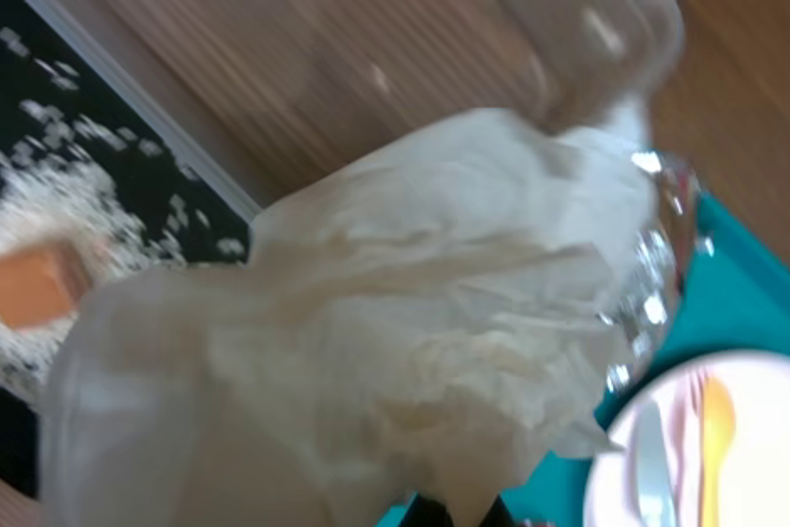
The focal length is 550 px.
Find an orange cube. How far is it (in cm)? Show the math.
Position in the image: (37, 280)
Opposite edges: (22, 248), (52, 318)
Span in the image = sqrt((52 - 22)^2 + (318 - 248)^2) = 76 px
True span ≈ 3.7 cm
Distance from the camera = focal length * true span / span in the image = 550 * 3.7 / 76 = 26.8 cm
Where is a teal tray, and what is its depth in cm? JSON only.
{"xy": [752, 310], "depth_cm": 33.3}
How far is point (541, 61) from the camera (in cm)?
31.0
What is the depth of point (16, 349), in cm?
29.4
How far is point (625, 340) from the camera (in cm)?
28.7
